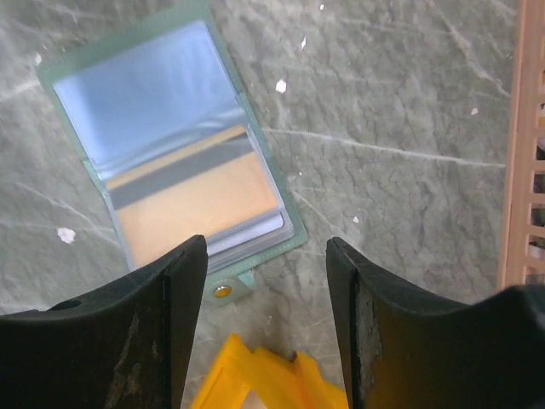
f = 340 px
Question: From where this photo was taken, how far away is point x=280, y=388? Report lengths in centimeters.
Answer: 17 cm

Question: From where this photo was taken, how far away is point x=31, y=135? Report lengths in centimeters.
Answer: 19 cm

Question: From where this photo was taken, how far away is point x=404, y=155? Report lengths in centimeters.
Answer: 22 cm

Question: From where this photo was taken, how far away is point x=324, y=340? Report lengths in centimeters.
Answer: 23 cm

